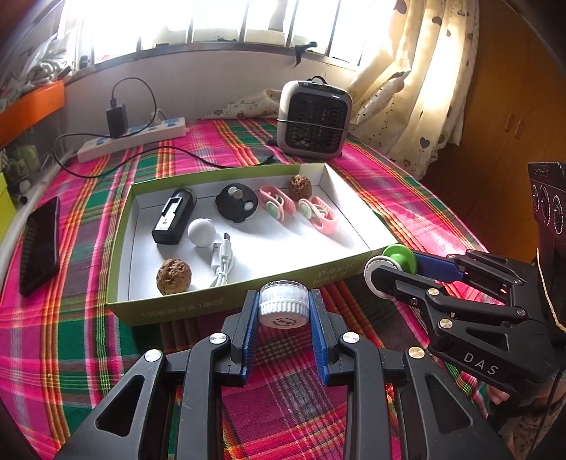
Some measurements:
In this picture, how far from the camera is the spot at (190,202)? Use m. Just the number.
0.210
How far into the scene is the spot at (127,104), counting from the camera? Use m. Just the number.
0.371
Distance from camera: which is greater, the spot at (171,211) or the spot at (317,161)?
spot at (317,161)
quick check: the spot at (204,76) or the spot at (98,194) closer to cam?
spot at (98,194)
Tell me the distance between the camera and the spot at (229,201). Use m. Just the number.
0.215
